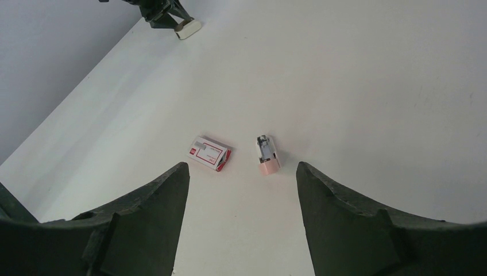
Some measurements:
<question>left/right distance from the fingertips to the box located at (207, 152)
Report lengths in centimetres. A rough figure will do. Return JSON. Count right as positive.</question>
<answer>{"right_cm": -6}</answer>
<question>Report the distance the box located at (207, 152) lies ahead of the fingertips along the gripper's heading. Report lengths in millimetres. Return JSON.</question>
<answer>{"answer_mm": 150}</answer>
